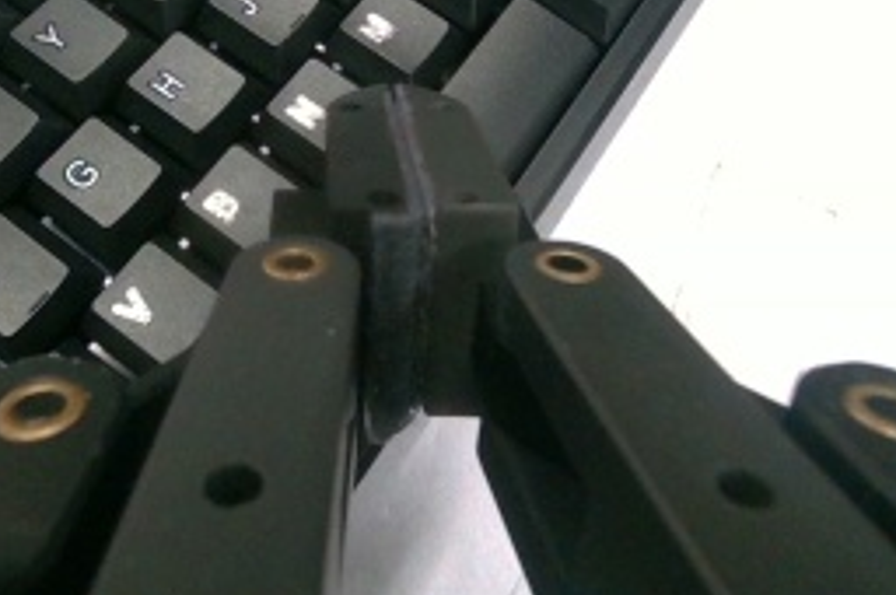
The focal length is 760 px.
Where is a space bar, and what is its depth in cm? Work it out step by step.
Position in the image: (523, 68)
Endpoints: (473, 52), (558, 114)
Span in the image = sqrt((558 - 473)^2 + (114 - 52)^2) = 105 px
Actual span ≈ 1.7 cm
Distance from the camera = focal length * actual span / span in the image = 760 * 1.7 / 105 = 12.3 cm
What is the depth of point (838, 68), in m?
0.149
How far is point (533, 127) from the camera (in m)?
0.119
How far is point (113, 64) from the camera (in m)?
0.116
